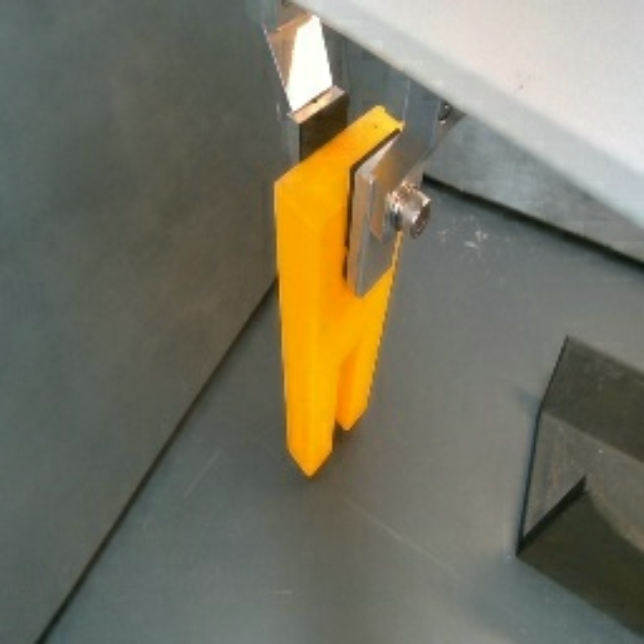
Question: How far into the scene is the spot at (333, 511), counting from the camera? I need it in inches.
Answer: 9.4 in

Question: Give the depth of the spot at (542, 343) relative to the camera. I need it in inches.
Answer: 11.7 in

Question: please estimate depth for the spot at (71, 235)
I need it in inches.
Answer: 8.9 in

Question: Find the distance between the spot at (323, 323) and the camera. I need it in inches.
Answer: 5.6 in

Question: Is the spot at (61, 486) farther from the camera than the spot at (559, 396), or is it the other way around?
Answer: the spot at (559, 396)

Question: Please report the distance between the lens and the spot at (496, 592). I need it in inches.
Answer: 8.5 in

